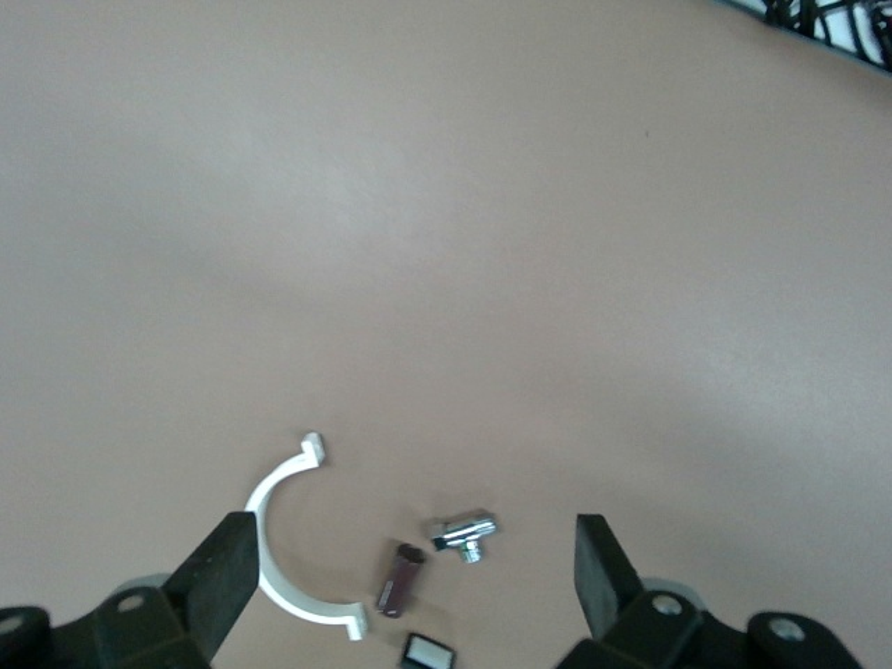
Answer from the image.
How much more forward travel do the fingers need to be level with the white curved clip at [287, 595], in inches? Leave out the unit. 13.4
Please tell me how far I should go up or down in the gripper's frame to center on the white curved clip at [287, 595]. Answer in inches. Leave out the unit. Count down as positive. 8.5
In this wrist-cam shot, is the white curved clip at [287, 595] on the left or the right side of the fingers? left
